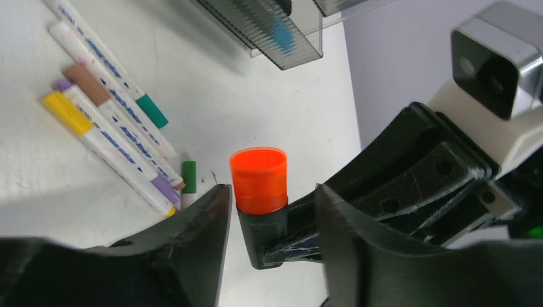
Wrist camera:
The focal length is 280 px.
Query: Would an arrow drawn from the gripper pointing toward the green-capped marker at pixel 146,103 aim to the left or right?
Result: left
Query: With y growing downward, would a filter keeping objects whose y is greater than the y of the white marker at pixel 61,32 keep the orange cap at pixel 257,163?
Result: yes
Query: With only the camera's flash lighting them and equally reflective surfaces, which should I tell someone will look dimmer, the orange cap at pixel 257,163 or the green-capped marker at pixel 146,103?
Result: the green-capped marker
Query: Suppose I flip the picture like a mirror. Where does the white marker at pixel 61,32 land relative to the orange cap at pixel 257,163: left or right?
Result: right
Query: Suppose a coordinate system puts the orange cap at pixel 257,163 at a lower x than the white marker at pixel 61,32. Toward which image side, left or right, does x increase?
Result: left
Query: If you set aside whichever of the orange cap at pixel 257,163 and the green-capped marker at pixel 146,103 is farther from the camera, is the orange cap at pixel 257,163 what remains?
Result: yes
